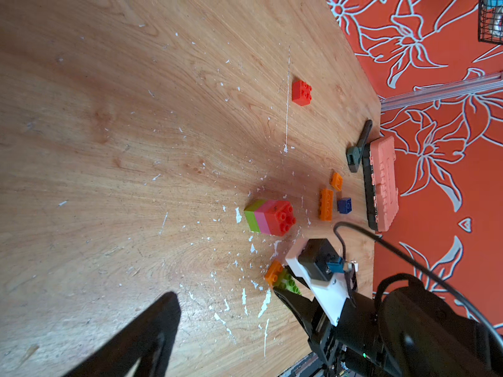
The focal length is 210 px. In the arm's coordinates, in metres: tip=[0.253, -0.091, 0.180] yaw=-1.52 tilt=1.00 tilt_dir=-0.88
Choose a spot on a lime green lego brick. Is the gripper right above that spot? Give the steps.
Lime green lego brick: pixel (250, 211)
Going straight down, the gripper lands at: (144, 248)
Gap right in the image ~ 0.120 m
Gap up in the image ~ 0.027 m
Image right, in the arm's axes = (cos(yaw), sin(yaw)) = (cos(-1.52), sin(-1.52)) = (0.051, -0.999)
Image up, in the arm's axes = (-sin(yaw), cos(yaw)) = (0.999, 0.051)
Move = gap right * image right + gap up * image up = 0.120 * (0.051, -0.999) + 0.027 * (0.999, 0.051) = (0.033, -0.119) m
Goal = tip + move = (0.253, -0.091) + (0.033, -0.119) = (0.286, -0.210) m
Distance to move = sqrt(0.033**2 + (-0.119)**2) = 0.123 m
Lined up (within 0.02 m)? 0.123 >= 0.02, so no
